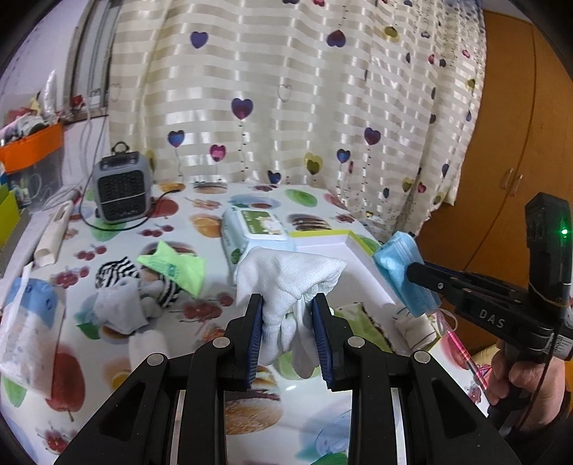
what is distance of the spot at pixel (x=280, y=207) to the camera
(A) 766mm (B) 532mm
B
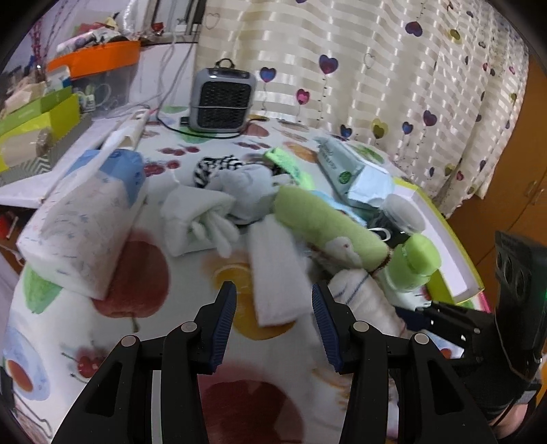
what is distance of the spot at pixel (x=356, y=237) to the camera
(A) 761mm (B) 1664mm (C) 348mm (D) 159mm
D
